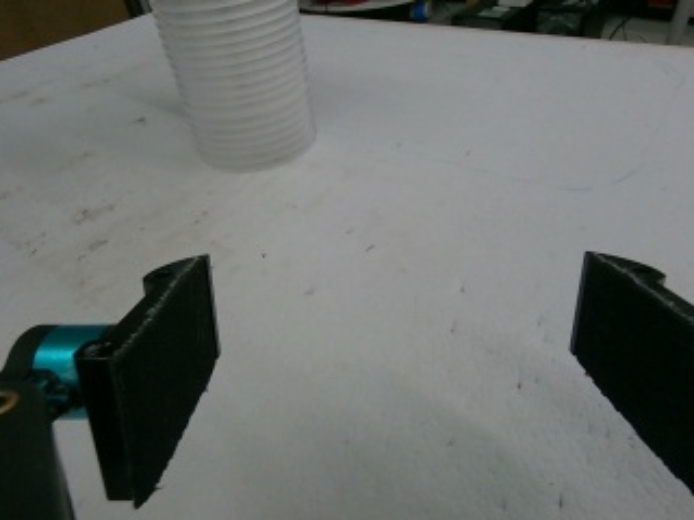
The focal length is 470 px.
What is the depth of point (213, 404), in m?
0.145
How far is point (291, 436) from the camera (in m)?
0.135
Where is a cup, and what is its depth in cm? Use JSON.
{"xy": [237, 89], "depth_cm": 22.7}
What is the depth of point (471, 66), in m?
0.334
